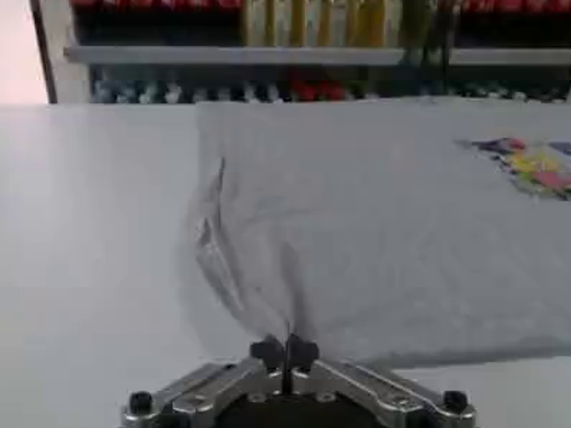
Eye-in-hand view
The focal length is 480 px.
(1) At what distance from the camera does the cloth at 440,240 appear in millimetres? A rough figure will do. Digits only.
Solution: 327
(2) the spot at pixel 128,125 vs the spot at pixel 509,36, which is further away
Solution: spot at pixel 509,36
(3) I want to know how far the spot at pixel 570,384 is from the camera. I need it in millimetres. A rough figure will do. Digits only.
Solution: 220
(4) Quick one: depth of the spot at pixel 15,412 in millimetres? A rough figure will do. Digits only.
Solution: 184
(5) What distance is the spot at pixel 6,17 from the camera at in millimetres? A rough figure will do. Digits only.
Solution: 1710
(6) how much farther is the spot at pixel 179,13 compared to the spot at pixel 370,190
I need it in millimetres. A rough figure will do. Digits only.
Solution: 830
